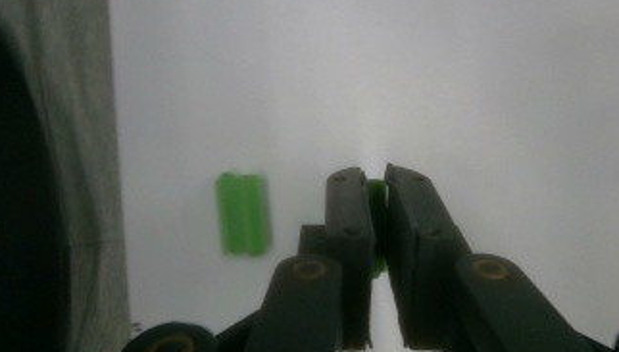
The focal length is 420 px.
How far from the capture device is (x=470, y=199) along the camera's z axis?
130 millimetres

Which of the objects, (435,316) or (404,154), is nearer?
(435,316)

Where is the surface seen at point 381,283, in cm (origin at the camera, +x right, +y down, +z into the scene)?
(2.3, 3.4, 13.0)

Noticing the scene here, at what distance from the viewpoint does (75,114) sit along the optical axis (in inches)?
8.63

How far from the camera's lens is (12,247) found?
0.636 feet

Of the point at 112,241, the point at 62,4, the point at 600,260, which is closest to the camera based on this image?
the point at 600,260

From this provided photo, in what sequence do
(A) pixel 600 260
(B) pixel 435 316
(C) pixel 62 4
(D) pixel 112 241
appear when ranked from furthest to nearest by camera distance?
(C) pixel 62 4 → (D) pixel 112 241 → (A) pixel 600 260 → (B) pixel 435 316

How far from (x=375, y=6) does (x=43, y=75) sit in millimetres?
183

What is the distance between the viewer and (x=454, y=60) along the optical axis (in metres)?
0.134

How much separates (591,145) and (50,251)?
230 mm

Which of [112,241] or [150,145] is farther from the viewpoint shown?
[112,241]

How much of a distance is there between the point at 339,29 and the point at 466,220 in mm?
74

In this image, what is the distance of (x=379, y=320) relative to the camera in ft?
0.428

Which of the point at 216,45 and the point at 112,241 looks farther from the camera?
the point at 112,241

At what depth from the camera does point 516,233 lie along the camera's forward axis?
12.9 cm

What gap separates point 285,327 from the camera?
0.056 meters

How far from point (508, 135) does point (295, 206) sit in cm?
7.3

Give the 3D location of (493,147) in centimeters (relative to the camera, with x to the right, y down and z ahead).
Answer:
(5.9, -0.9, 13.1)

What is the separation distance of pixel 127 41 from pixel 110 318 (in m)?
0.130

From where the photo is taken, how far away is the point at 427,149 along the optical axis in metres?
0.132

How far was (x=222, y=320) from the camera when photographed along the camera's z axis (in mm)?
134

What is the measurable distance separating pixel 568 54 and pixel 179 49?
12.8 centimetres

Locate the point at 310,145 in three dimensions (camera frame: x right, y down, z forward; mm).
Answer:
(1, -10, 135)
